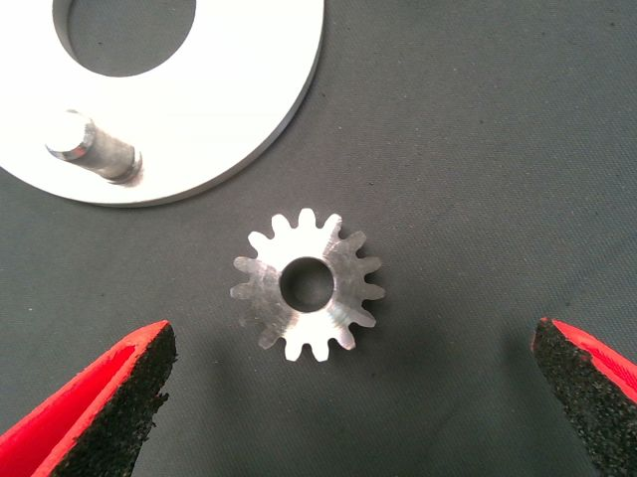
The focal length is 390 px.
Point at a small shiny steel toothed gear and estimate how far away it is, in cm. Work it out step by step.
Pixel: (309, 240)
Opposite edges: (271, 218), (345, 348)
Span in the image = sqrt((345 - 271)^2 + (348 - 218)^2) = 150 px
Physical span: about 4.0 cm
Depth = focal length * physical span / span in the image = 390 * 4.0 / 150 = 10.4 cm
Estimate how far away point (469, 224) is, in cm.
12.7
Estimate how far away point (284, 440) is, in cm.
12.2
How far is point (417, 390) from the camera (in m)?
0.123
